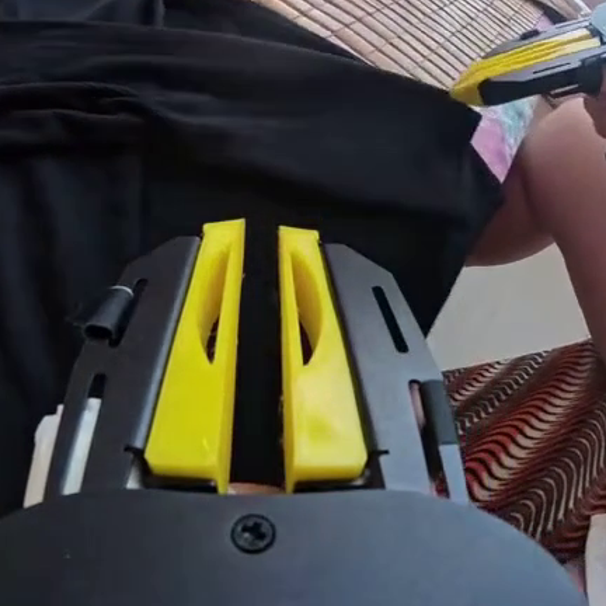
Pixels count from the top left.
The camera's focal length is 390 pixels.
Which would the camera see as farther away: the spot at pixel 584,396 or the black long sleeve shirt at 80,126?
spot at pixel 584,396
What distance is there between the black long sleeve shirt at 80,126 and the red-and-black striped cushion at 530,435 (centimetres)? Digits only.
47.3
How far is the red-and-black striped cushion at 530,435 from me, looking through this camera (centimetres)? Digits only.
35.2
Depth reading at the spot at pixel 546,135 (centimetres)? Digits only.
42.6
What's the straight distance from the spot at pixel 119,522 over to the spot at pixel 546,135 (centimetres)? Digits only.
56.2
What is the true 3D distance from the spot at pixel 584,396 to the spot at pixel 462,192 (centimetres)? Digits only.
25.5
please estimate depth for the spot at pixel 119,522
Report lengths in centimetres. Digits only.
5.1
